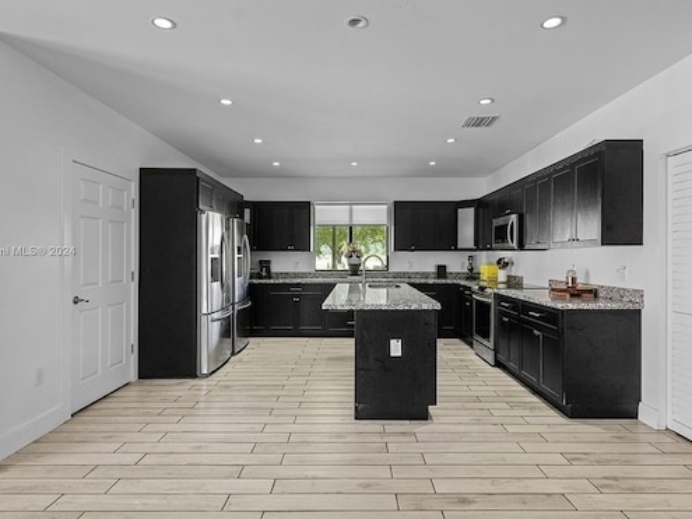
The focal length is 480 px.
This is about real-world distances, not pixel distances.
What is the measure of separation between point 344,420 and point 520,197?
3532 millimetres

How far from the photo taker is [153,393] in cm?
462

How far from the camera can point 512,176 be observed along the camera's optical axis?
7.04 metres

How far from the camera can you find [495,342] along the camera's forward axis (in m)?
5.73

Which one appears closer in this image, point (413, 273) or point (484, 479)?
point (484, 479)

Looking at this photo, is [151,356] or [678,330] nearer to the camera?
[678,330]

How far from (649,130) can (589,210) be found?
75 cm

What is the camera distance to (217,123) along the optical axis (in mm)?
4988

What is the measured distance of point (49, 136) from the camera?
12.0ft

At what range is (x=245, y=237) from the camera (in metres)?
6.89

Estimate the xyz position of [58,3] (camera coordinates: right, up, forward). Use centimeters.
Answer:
(-156, 139, 260)

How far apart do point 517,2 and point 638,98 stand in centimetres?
199

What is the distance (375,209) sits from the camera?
8341 millimetres

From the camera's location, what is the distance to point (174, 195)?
16.8 ft

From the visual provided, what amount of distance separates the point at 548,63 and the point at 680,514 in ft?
9.37

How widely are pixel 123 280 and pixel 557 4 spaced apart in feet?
14.2

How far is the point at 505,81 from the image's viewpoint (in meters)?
3.80

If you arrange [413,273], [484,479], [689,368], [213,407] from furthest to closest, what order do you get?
[413,273] > [213,407] > [689,368] > [484,479]

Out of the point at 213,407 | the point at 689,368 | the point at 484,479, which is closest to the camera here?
the point at 484,479

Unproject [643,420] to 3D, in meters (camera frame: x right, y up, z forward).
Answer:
(2.34, -1.26, 3.84)

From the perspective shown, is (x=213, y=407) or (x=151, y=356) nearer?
(x=213, y=407)

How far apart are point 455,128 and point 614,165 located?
1755mm

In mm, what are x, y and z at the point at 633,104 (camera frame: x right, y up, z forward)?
(2376, 1282, 3984)
